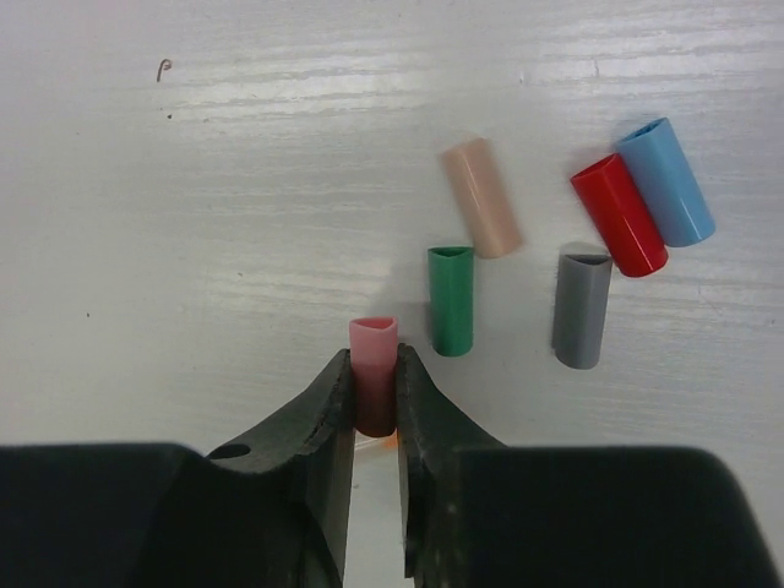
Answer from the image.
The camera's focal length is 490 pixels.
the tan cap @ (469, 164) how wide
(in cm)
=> 1.3 centimeters.
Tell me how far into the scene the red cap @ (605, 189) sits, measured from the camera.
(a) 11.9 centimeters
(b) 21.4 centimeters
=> a
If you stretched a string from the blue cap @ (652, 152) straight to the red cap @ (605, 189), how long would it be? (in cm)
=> 1.3 centimeters.
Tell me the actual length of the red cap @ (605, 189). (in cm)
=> 3.1 centimeters.
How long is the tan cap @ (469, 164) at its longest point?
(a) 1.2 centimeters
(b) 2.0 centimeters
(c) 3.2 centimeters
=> c
